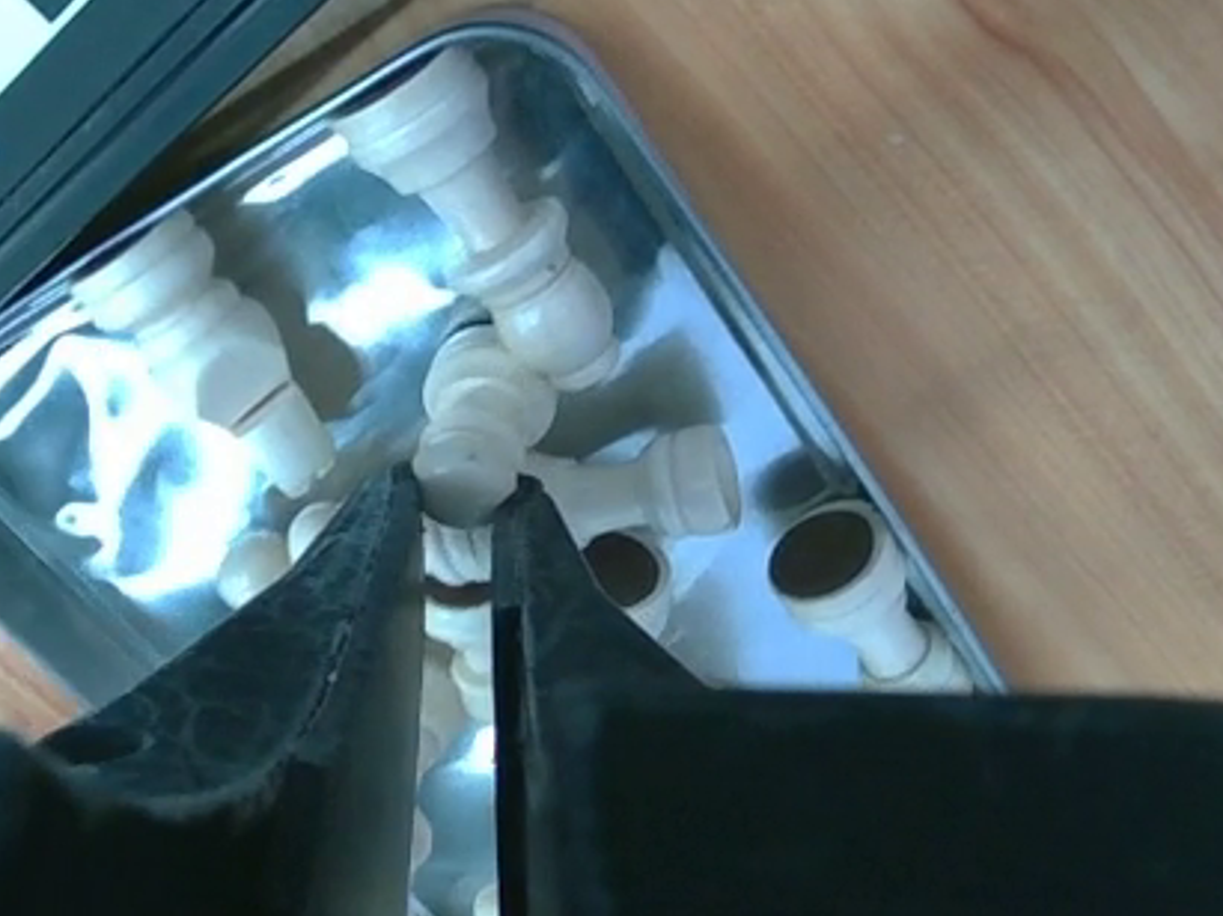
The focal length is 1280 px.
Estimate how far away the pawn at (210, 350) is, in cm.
15.7
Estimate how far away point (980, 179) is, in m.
0.143
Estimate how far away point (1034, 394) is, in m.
0.157
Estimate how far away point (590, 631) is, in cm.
9.5
